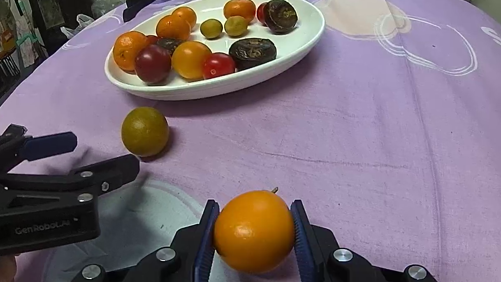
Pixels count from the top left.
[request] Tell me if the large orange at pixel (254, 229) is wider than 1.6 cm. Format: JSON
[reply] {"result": true}
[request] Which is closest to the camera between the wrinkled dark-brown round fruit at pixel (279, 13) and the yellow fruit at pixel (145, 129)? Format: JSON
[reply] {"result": "yellow fruit"}
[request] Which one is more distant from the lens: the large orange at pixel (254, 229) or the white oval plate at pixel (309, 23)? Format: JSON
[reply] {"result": "white oval plate"}
